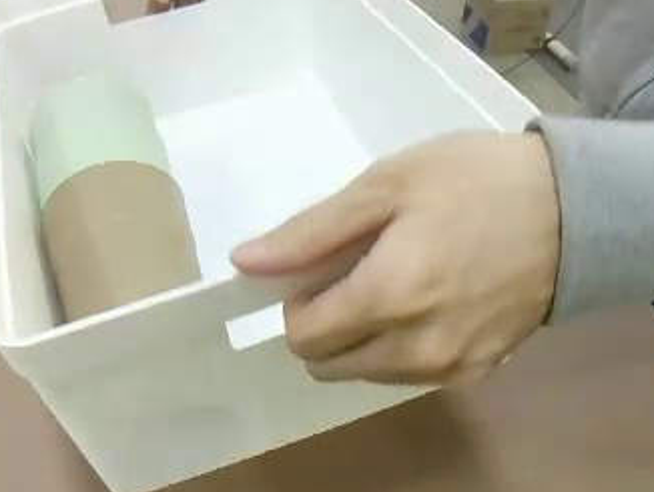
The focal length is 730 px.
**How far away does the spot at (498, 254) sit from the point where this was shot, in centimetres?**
Roughly 24.9 centimetres.

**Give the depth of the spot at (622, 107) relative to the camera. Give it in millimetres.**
Maybe 588 millimetres.

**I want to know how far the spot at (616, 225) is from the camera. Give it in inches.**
I'd say 9.9 inches.

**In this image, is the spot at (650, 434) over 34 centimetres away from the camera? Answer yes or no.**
Yes

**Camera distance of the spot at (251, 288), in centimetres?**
Depth: 27.8 centimetres.

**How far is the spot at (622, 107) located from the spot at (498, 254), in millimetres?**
Close to 413 millimetres.

